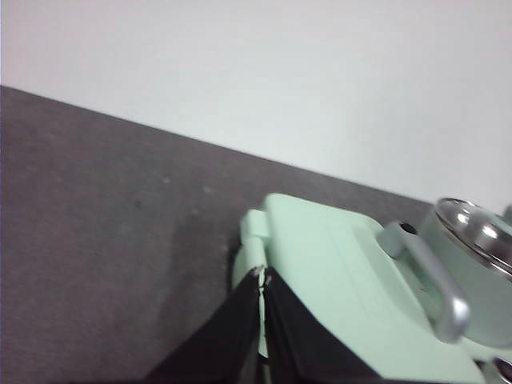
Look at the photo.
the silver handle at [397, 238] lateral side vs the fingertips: Right
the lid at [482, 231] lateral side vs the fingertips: Right
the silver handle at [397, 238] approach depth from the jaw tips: 24.5 centimetres
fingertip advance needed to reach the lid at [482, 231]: 28.2 centimetres
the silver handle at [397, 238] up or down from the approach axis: Down
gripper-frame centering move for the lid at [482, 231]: Right by 25.9 centimetres; down by 12.3 centimetres
